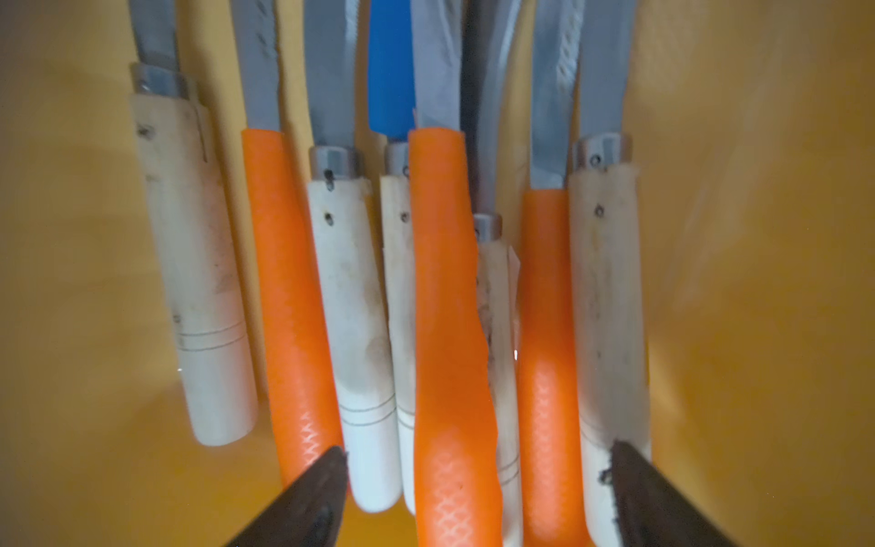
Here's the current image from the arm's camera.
Toward the blue blade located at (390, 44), the orange-handled sickle located at (439, 244) must move in the image in this vertical direction: up.
The orange-handled sickle located at (439, 244) sits, compared with the grey-bladed sickle located at (253, 18), to the right in the photo.
The vertical direction in the picture that takes the grey-bladed sickle located at (253, 18) to the orange-handled sickle located at (439, 244) is down.
If the grey-bladed sickle located at (253, 18) were picked up and set down at the blue blade, it would have traveled across the image to the right.
